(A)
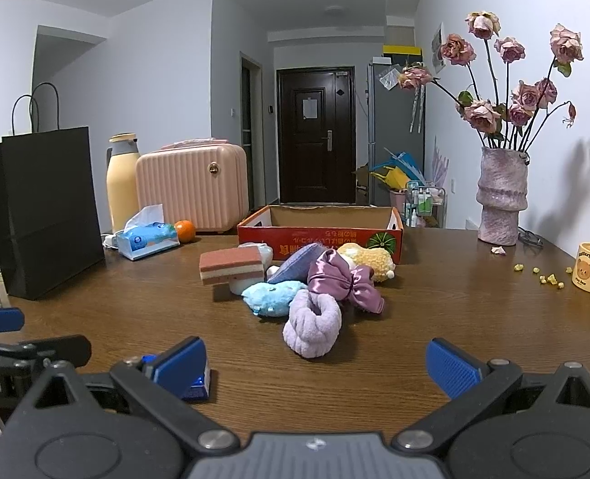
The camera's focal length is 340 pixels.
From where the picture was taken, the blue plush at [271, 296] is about 17.9 inches away.
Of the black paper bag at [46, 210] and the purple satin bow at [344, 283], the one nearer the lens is the purple satin bow.
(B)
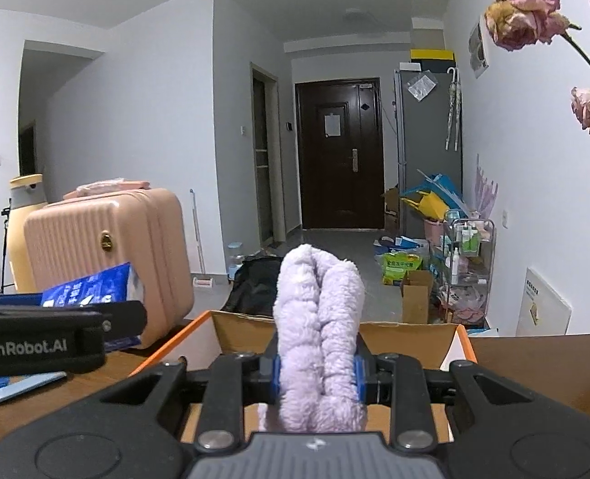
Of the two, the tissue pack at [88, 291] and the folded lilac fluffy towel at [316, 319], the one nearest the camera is the folded lilac fluffy towel.
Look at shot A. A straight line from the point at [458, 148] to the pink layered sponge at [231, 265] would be 73.2 inches long.
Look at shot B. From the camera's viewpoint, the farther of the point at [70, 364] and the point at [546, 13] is the point at [546, 13].
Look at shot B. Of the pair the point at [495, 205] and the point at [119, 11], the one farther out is the point at [119, 11].
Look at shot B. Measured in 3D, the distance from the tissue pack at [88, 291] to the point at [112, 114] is 136.0 inches.
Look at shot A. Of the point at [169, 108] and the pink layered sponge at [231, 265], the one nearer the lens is the pink layered sponge at [231, 265].
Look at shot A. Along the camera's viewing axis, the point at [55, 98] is 127.8 inches out.
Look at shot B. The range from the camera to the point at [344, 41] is 154.7 inches.
